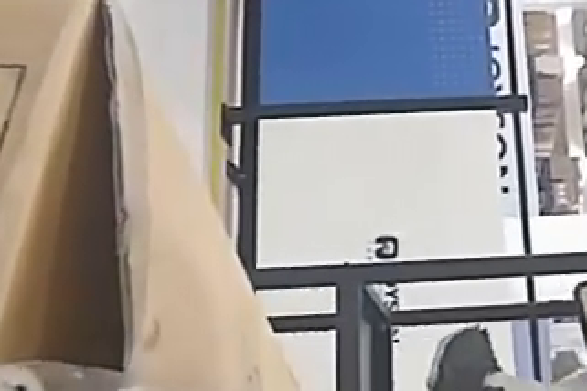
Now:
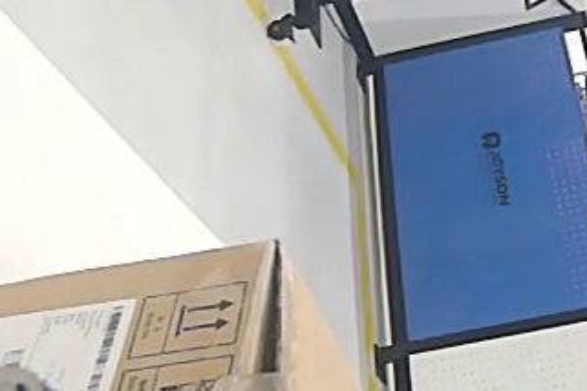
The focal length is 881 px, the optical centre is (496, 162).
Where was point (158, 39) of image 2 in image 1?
out of view
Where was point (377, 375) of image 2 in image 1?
[222, 137]
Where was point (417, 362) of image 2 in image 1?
[267, 128]
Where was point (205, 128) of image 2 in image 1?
out of view
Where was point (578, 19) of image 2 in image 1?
out of view
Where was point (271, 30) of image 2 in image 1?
out of view
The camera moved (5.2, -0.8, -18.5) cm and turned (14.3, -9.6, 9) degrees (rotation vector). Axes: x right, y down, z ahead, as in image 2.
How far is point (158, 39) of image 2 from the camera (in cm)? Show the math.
In image 1: out of view, so can't triangulate
Estimated depth: about 215.0 cm
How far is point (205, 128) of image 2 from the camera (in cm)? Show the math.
In image 1: out of view, so can't triangulate
Estimated depth: about 233.4 cm
